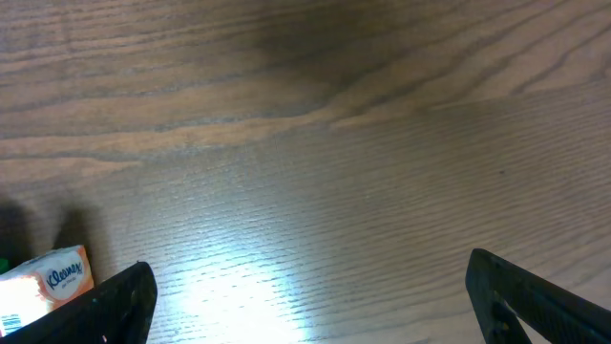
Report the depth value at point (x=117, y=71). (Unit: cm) 21.4 centimeters or so.
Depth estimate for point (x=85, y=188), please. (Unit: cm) That's 21.8 centimeters.
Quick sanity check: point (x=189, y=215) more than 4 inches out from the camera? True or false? true
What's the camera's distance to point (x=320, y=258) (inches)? Roughly 9.3 inches.
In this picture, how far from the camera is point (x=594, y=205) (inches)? The camera is 9.9 inches from point (x=594, y=205).
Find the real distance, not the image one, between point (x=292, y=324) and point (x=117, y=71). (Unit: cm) I get 22.5 centimeters.
